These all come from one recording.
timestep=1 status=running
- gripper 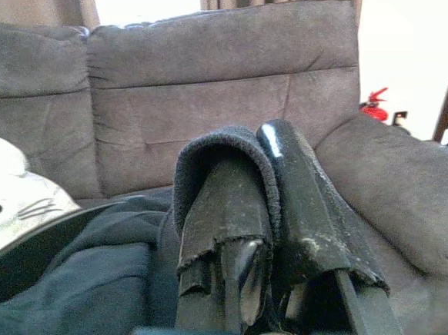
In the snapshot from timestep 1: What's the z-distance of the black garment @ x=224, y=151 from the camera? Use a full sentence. The black garment @ x=224, y=151 lies at roughly 2.8 inches from the camera.
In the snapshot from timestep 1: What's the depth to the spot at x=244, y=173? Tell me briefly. The depth at the spot at x=244, y=173 is 2.6 inches.
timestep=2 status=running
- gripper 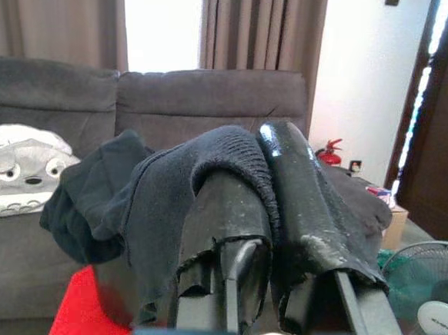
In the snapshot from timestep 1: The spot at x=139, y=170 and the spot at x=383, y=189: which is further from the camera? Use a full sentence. Of the spot at x=139, y=170 and the spot at x=383, y=189, the more distant from the viewpoint is the spot at x=139, y=170.
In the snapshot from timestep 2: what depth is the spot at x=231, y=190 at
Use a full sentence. From the lens, the spot at x=231, y=190 is about 2.5 inches away.
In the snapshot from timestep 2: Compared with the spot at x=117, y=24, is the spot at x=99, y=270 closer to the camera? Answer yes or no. yes
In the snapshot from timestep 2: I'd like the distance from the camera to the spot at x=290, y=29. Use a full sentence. The spot at x=290, y=29 has a depth from the camera of 60.1 inches.
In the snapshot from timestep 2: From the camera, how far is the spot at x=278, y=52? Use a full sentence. The estimated depth of the spot at x=278, y=52 from the camera is 62.9 inches.
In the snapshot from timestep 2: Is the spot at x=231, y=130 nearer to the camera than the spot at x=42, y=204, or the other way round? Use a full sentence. Of the spot at x=42, y=204 and the spot at x=231, y=130, the one in front from the camera's view is the spot at x=231, y=130.
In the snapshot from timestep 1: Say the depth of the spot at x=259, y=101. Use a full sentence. The spot at x=259, y=101 has a depth from the camera of 38.0 inches.
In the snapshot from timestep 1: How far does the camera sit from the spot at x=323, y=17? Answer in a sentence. The distance from the camera to the spot at x=323, y=17 comes out to 38.6 inches.
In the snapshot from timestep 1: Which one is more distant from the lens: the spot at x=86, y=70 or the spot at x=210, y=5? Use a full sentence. Depth comparison of the spot at x=86, y=70 and the spot at x=210, y=5: the farther is the spot at x=210, y=5.
